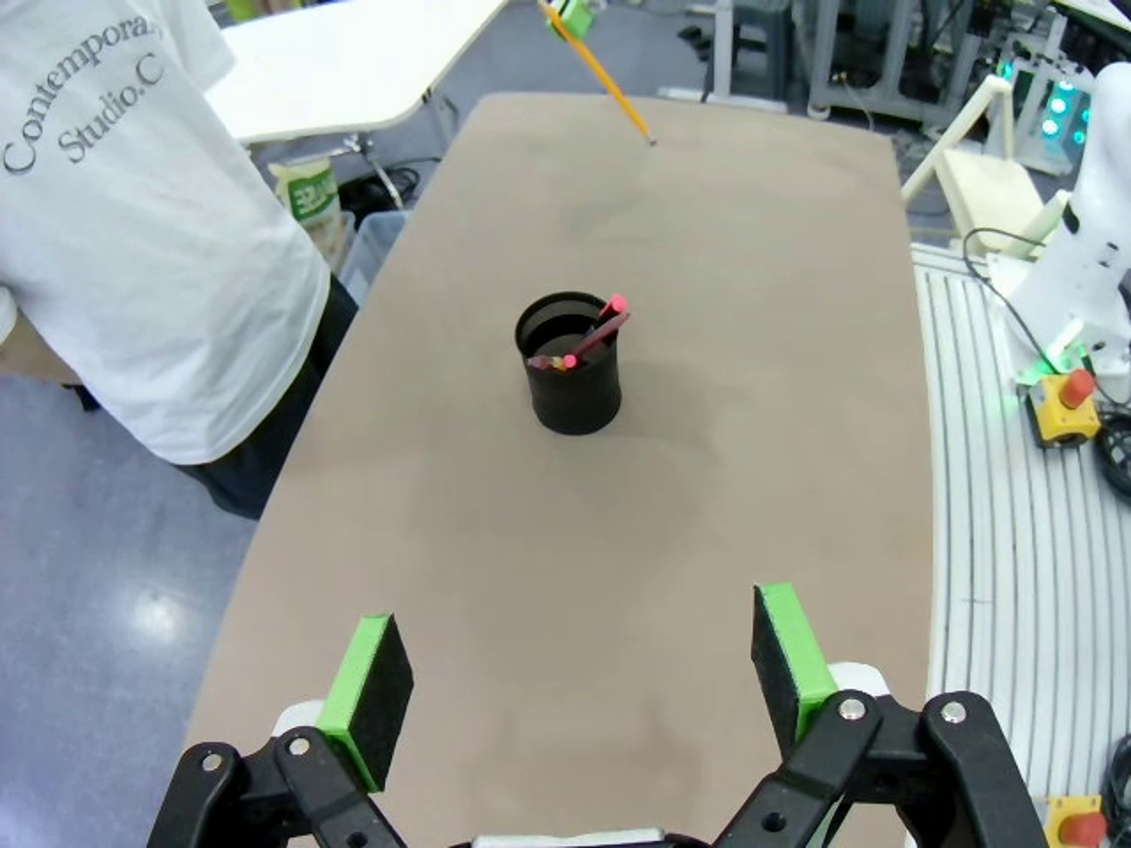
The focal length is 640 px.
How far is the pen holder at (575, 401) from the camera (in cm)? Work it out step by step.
Actual size: about 12.4 cm
Edge pixels: (555, 293), (591, 432)
Size in pixels = sqrt((591 - 555)^2 + (432 - 293)^2) = 144 px
Distance from the camera = focal length * actual size / size in pixels = 640 * 12.4 / 144 = 55.1 cm
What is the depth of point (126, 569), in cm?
158.7
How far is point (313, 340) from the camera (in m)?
0.823
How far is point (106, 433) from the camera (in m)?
1.843
